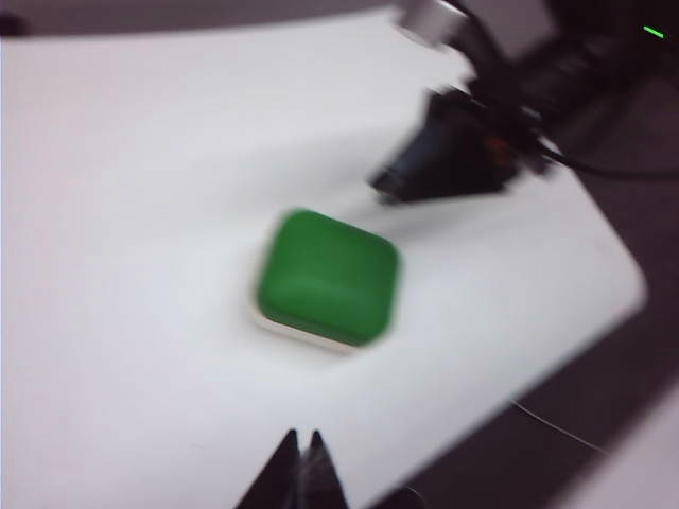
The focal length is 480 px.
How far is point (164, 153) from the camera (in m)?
0.39
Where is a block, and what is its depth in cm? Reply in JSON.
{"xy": [329, 269], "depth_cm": 33.5}
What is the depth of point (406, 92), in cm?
54.3
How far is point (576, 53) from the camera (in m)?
0.30
